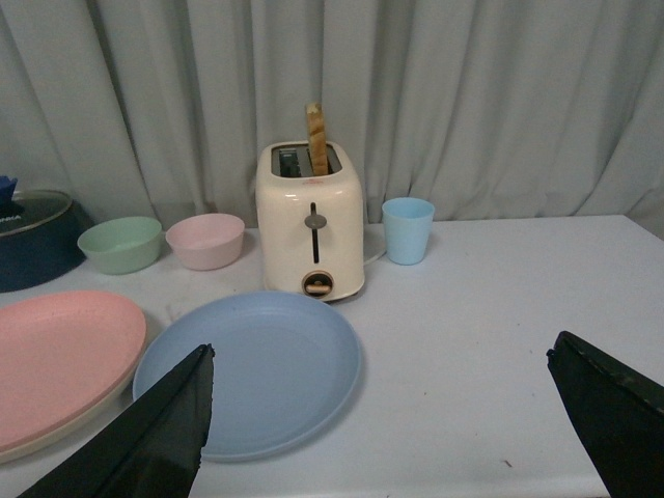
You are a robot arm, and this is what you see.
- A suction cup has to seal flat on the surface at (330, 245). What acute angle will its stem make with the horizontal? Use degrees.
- Approx. 0°
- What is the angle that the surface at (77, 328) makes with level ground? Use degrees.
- Approx. 4°
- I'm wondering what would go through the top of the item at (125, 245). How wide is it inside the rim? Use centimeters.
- Approx. 10.8 centimeters
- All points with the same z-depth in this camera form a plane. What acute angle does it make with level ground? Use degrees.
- Approx. 61°
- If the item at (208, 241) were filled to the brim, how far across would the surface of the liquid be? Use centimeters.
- Approx. 11.2 centimeters
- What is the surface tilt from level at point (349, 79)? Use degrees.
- Approx. 86°
